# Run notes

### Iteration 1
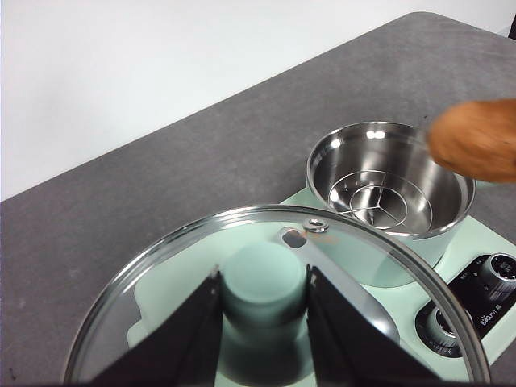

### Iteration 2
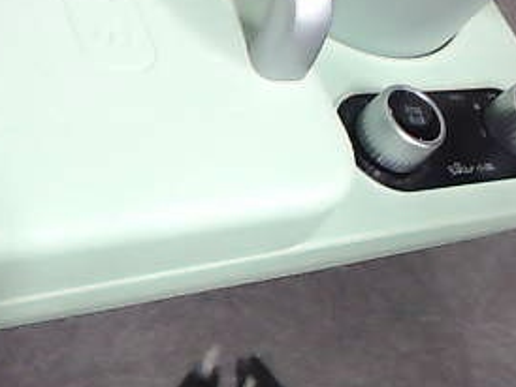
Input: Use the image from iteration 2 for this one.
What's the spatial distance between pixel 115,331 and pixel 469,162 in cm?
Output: 17.5 centimeters
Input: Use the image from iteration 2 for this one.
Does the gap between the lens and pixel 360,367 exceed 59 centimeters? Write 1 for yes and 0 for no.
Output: 0
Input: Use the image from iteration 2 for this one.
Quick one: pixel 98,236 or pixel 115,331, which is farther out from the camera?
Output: pixel 115,331
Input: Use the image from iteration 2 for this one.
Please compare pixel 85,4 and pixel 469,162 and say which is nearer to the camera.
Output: pixel 85,4
